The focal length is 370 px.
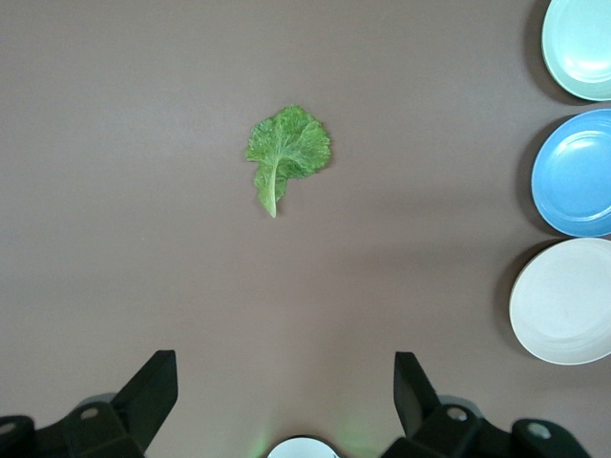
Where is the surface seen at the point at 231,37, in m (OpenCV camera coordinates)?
(-0.116, -0.296, 0.555)

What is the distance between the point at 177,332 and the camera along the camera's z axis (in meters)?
0.66

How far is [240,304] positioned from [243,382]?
5.97 inches

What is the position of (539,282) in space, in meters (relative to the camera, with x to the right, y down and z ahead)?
(0.389, 0.084, 0.617)

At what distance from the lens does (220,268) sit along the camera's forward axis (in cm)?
63.2

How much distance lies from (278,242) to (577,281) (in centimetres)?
50.6

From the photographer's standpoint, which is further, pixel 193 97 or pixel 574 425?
pixel 574 425

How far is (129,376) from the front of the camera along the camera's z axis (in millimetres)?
678

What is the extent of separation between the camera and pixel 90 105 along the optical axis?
22.75 inches

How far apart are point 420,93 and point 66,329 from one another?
0.73 meters

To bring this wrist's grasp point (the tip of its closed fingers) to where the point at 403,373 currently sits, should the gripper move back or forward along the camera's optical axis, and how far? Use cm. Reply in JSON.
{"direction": "back", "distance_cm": 3.0}

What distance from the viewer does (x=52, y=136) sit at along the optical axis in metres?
0.59

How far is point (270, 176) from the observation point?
1.923 ft

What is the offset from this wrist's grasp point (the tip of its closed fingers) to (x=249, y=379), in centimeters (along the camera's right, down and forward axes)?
(-9.7, 20.5, 51.1)

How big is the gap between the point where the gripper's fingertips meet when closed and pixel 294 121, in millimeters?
470

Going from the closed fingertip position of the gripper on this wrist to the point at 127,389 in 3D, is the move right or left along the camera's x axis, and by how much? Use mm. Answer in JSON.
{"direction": "left", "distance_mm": 48}

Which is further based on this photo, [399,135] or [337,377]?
[337,377]

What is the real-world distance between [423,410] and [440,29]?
0.59 metres

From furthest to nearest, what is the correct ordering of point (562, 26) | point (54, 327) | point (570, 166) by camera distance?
point (54, 327), point (570, 166), point (562, 26)

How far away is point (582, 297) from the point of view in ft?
2.04

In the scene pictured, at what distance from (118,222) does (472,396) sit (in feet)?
2.29

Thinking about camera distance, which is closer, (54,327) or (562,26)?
(562,26)

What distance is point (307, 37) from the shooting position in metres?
0.55

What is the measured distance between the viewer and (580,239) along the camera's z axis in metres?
0.59

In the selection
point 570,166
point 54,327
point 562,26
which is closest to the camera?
point 562,26

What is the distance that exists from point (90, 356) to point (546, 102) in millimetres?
886

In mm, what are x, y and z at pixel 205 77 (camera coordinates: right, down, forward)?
(-159, -240, 568)
